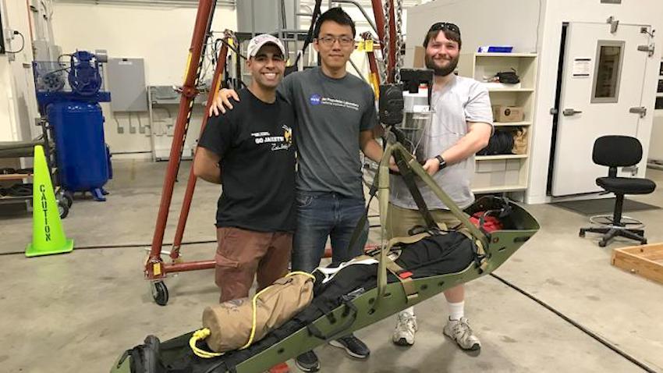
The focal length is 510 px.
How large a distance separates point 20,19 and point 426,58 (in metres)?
5.85

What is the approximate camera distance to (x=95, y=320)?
3109mm

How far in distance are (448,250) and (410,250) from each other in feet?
0.52

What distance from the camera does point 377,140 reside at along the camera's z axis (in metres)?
2.51

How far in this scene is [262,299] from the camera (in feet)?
5.67

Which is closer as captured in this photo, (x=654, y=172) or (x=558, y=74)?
(x=558, y=74)

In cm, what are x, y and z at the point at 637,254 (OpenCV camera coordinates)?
(242, 54, 404)

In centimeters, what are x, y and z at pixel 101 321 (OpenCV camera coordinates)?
(-139, 82, 309)

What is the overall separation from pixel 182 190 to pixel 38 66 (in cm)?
221

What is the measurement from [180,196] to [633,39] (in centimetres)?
576

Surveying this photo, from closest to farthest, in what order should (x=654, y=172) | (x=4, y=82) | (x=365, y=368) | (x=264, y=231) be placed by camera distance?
(x=264, y=231)
(x=365, y=368)
(x=4, y=82)
(x=654, y=172)

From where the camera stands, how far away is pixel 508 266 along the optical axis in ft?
13.2

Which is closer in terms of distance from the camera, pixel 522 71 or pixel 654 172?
pixel 522 71

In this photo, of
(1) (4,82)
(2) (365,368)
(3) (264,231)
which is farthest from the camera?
(1) (4,82)

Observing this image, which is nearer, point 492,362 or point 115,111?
point 492,362

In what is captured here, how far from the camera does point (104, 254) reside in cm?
422

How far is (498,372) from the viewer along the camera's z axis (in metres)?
2.56

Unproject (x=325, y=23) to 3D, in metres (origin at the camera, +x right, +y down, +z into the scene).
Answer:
(-0.02, -0.68, 2.14)

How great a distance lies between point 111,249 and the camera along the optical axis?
4352 millimetres

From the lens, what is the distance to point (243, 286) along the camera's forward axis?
2.24 m

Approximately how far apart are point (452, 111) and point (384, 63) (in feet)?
1.46

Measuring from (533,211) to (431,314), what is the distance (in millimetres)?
3044

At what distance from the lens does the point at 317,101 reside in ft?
7.24
